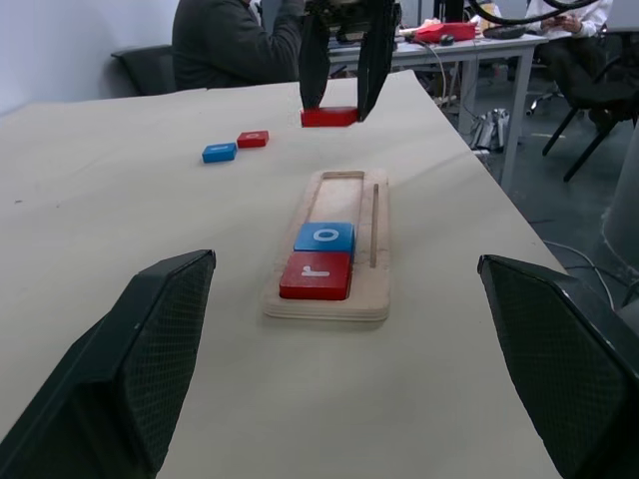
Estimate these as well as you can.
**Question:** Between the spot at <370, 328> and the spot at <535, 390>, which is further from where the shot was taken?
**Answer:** The spot at <370, 328>

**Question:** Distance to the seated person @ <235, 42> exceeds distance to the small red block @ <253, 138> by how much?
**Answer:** Roughly 48.5 cm

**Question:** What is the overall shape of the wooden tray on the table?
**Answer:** A rectangle with rounded corners

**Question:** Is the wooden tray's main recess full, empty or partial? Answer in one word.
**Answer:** Partial

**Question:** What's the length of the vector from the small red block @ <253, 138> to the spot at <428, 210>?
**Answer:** Roughly 21.9 cm

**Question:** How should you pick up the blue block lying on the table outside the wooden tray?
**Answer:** Grip it gently by opposite sides

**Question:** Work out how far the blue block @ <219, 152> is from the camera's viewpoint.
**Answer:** Roughly 37.4 cm

